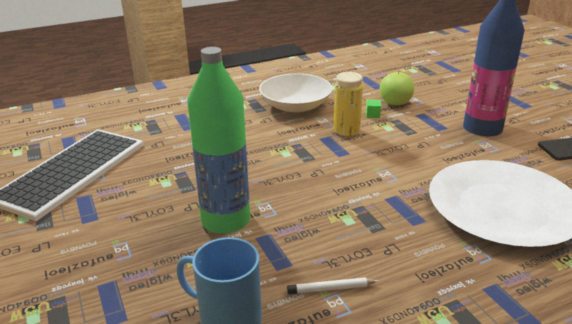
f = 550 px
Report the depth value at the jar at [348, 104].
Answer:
1182 millimetres.
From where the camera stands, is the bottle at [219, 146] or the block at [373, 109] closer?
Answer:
The bottle is nearer.
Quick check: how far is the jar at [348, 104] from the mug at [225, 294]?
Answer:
Around 605 millimetres, point to point.
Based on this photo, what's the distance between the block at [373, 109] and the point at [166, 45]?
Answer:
The distance is about 1804 millimetres.
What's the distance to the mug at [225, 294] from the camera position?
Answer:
The camera is 696 millimetres from the mug at [225, 294].
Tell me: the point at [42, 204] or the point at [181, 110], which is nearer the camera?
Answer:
The point at [42, 204], it seems.
